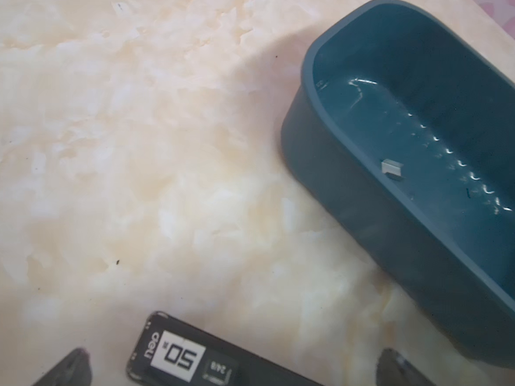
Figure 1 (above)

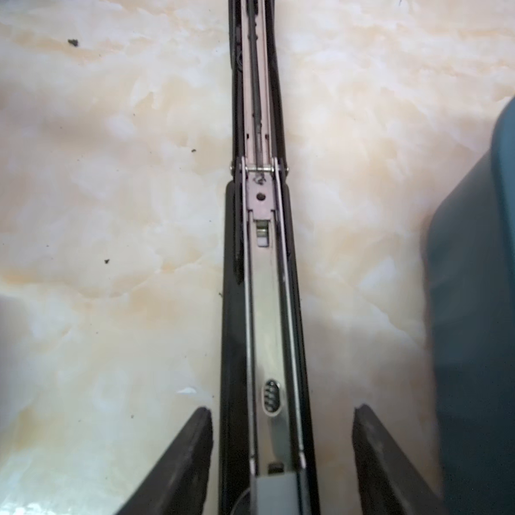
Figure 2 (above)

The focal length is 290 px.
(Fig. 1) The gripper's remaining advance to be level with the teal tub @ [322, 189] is 0.118 meters.
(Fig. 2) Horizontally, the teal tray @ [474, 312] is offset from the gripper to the right.
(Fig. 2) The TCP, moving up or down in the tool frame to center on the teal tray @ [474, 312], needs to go 0.030 meters up.
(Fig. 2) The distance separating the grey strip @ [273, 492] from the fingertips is 0.017 meters.
